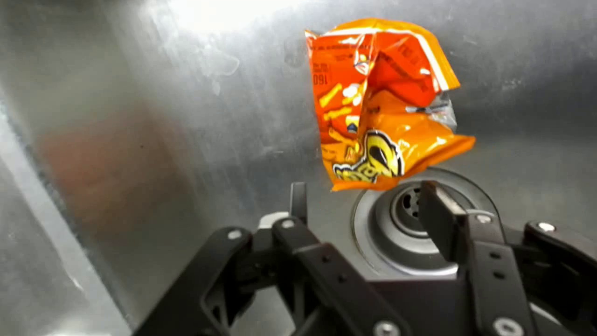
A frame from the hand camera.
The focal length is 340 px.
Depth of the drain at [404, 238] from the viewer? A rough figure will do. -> The z-distance from the camera to the drain at [404, 238] is 32 cm.
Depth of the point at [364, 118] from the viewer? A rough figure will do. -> The z-distance from the camera to the point at [364, 118] is 21 cm.
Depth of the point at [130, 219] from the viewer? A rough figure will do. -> The z-distance from the camera to the point at [130, 219] is 23 cm.
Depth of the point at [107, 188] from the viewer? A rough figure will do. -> The z-distance from the camera to the point at [107, 188] is 22 cm.
